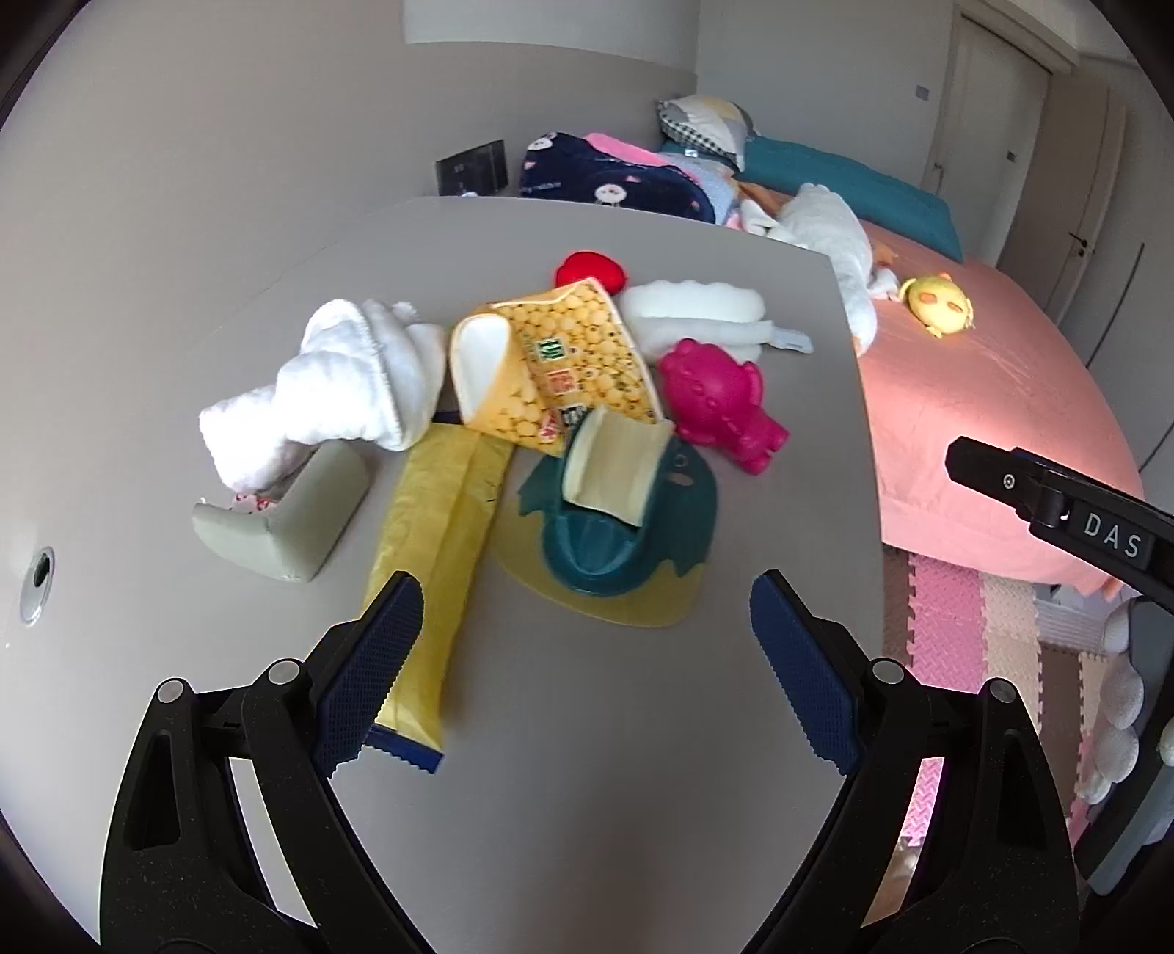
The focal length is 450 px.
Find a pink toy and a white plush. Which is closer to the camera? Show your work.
Pink toy: pixel (716, 404), depth ~ 18.1 cm
White plush: pixel (690, 312), depth ~ 22.9 cm
Depths: 18.1 < 22.9
Answer: pink toy
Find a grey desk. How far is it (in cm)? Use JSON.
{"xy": [588, 808], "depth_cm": 11.0}
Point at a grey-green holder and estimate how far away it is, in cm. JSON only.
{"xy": [294, 529], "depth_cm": 13.8}
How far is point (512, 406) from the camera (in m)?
0.171
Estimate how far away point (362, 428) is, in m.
0.155
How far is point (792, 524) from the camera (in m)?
0.179
